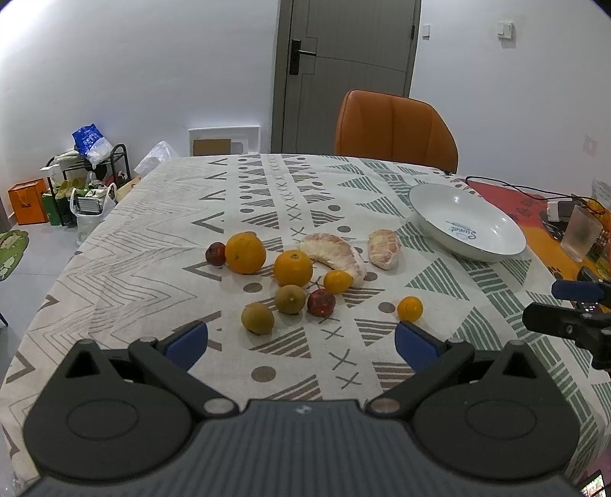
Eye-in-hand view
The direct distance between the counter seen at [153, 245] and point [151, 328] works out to 0.132 m.
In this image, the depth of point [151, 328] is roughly 0.220 m.
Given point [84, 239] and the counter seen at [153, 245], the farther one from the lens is point [84, 239].
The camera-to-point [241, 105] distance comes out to 1.553 m.
